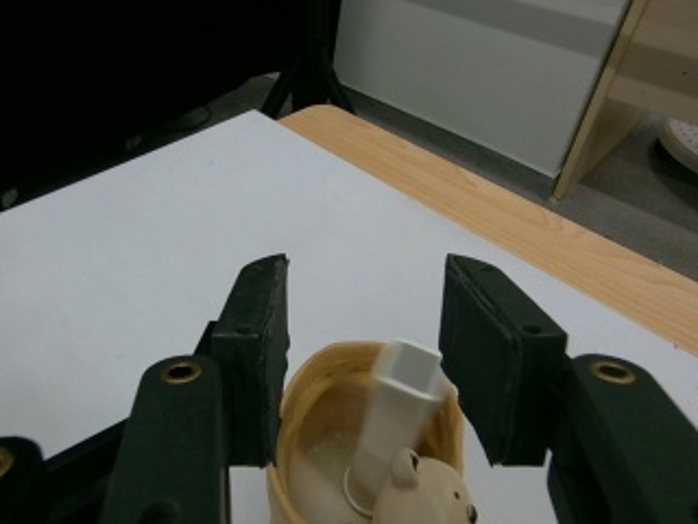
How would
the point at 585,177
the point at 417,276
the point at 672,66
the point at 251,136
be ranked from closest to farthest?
the point at 417,276 → the point at 251,136 → the point at 672,66 → the point at 585,177

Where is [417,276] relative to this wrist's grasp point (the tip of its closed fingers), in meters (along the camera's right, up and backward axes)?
(0.043, -0.001, -0.210)

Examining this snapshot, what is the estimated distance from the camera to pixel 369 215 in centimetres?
36.7

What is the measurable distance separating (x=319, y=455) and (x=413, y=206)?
0.23 metres

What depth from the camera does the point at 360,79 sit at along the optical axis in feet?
5.48

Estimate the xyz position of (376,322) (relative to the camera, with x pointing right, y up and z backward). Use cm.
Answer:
(1.6, -3.7, -29.2)

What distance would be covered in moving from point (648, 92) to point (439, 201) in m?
1.03

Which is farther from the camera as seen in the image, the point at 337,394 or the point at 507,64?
the point at 507,64

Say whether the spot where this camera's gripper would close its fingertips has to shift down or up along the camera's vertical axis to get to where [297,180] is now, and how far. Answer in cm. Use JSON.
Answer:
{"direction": "up", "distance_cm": 7.7}

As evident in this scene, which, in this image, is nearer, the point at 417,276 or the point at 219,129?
the point at 417,276

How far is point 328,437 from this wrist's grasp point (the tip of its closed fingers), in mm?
109

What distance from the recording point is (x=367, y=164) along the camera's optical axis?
1.481 ft

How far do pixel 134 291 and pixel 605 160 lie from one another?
168.7 centimetres

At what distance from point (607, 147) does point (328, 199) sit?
57.88 inches

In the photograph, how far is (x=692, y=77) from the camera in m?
1.09

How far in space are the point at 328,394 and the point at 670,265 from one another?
136.9cm

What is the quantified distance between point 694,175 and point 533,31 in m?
0.78

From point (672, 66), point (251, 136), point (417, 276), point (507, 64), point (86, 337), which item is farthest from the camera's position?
point (507, 64)

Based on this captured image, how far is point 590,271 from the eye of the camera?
0.36 metres

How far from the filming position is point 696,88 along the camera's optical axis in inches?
43.04

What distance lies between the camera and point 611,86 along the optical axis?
3.931 ft

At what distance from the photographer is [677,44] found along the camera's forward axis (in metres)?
1.08

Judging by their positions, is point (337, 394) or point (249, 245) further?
point (249, 245)

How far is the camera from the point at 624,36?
3.675 ft

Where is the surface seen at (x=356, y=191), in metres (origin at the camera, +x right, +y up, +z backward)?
(0.006, 0.058, -0.390)

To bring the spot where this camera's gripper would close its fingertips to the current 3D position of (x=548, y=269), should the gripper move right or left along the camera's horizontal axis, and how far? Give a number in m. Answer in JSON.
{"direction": "right", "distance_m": 0.145}

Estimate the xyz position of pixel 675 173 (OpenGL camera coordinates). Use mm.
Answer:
(1049, 285, -1576)
